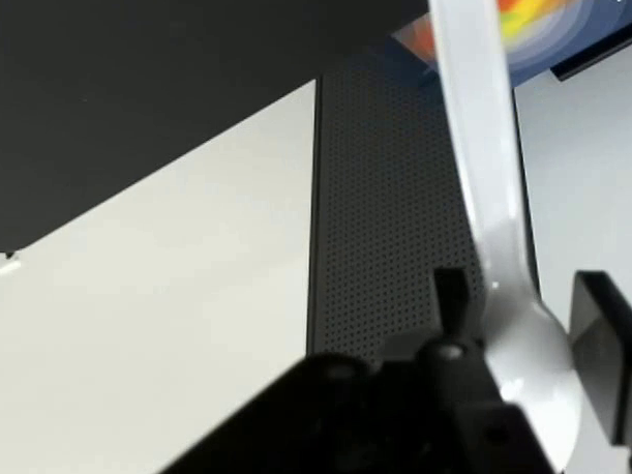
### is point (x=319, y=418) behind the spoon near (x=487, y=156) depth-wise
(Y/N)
N

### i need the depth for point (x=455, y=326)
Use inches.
5.4

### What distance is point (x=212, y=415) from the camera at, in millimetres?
1083

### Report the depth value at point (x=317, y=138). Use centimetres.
107.3

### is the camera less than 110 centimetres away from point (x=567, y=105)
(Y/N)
Y

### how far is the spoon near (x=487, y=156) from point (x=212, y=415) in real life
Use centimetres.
98.2

